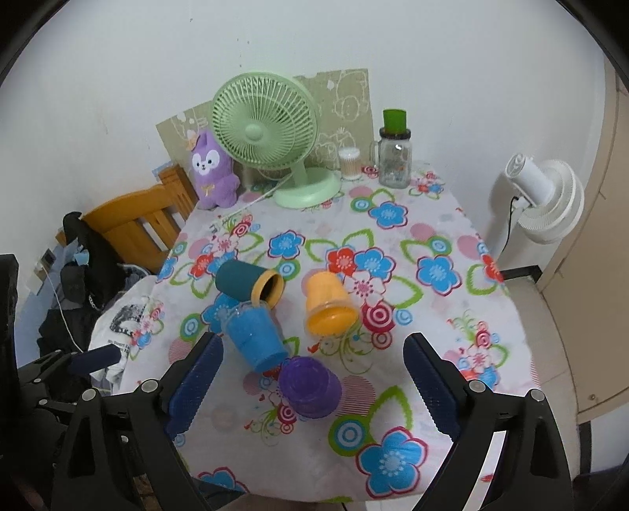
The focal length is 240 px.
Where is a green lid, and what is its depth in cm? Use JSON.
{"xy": [394, 116], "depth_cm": 40.9}
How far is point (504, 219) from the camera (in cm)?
73.4
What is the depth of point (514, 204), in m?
0.514
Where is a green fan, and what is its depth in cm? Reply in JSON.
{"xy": [265, 123], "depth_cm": 35.1}
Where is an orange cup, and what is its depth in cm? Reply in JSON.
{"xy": [330, 309], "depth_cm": 30.9}
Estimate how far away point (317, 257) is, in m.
0.435
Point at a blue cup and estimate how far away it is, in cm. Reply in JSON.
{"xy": [250, 327], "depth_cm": 29.3}
